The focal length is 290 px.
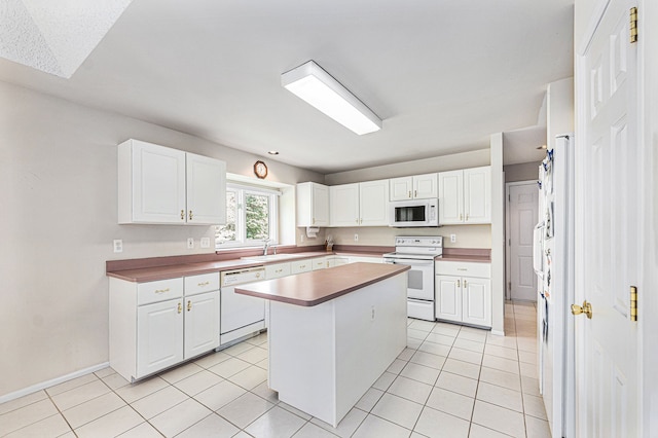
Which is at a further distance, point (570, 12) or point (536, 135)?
point (536, 135)

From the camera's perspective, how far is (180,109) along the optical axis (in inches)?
105

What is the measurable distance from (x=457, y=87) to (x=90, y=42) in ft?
8.39

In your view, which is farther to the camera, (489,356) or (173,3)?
(489,356)

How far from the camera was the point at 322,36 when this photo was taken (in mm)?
1688

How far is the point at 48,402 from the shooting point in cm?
212

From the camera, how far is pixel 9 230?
7.10 feet

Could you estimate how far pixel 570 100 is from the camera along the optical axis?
2174mm

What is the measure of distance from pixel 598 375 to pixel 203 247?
11.6 ft

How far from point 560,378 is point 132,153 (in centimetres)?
352

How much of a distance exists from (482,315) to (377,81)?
3.00 metres

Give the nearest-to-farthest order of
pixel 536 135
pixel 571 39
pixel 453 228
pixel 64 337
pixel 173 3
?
pixel 173 3 < pixel 571 39 < pixel 64 337 < pixel 536 135 < pixel 453 228

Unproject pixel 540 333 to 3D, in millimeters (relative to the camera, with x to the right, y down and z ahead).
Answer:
(1551, 841, 2102)

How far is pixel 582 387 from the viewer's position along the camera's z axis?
1250 millimetres

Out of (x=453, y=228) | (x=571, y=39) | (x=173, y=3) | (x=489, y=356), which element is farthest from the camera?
(x=453, y=228)

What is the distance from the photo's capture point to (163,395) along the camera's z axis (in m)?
2.21

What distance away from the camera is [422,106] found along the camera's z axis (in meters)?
2.68

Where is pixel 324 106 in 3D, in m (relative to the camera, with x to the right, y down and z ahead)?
(-0.04, -0.93, 2.36)

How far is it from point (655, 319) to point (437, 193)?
3.57 m

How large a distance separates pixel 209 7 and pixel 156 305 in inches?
88.9

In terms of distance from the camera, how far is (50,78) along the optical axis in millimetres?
2111

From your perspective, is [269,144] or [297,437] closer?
[297,437]

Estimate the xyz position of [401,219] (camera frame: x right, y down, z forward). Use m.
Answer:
(1.11, 0.01, 4.38)
